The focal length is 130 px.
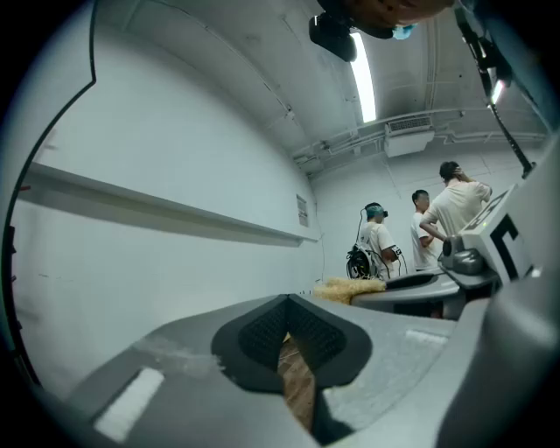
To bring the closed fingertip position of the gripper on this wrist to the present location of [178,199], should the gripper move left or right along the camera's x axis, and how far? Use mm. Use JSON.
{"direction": "left", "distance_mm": 622}

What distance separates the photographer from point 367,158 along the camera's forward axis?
224.4cm

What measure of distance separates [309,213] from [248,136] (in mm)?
1585

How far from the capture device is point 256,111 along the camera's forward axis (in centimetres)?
140.6

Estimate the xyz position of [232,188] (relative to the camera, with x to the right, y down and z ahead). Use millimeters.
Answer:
(-413, -312, 1017)

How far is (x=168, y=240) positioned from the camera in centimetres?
67.8

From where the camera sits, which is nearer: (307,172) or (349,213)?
(349,213)

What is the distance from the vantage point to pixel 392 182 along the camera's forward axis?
198.5cm

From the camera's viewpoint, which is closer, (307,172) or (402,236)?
(402,236)

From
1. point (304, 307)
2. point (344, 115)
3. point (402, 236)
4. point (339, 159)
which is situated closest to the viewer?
point (304, 307)

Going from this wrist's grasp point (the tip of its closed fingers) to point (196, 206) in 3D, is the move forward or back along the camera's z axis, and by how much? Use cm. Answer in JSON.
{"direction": "forward", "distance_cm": 63.2}

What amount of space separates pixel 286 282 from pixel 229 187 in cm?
135.6

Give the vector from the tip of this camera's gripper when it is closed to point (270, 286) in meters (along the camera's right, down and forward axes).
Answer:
(-0.145, 0.632, 1.314)

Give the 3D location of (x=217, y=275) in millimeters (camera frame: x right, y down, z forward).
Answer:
(-509, 379, 932)

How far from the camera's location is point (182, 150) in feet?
2.206

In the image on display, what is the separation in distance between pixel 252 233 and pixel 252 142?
41.15 inches

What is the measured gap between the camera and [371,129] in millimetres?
1721

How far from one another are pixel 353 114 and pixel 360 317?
7.985ft

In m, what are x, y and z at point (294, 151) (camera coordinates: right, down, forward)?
(0.210, -1.360, 2.202)

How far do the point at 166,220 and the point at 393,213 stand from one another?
9.816 ft

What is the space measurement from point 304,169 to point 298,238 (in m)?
1.539

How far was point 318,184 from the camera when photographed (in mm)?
2716

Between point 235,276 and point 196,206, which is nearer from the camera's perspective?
point 196,206

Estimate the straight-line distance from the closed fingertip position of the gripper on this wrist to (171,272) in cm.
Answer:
92.2

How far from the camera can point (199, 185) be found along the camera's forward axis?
771 mm

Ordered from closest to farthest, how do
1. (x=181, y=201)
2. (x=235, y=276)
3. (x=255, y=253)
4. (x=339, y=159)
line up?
(x=181, y=201) < (x=235, y=276) < (x=255, y=253) < (x=339, y=159)

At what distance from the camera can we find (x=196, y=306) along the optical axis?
2.400 feet
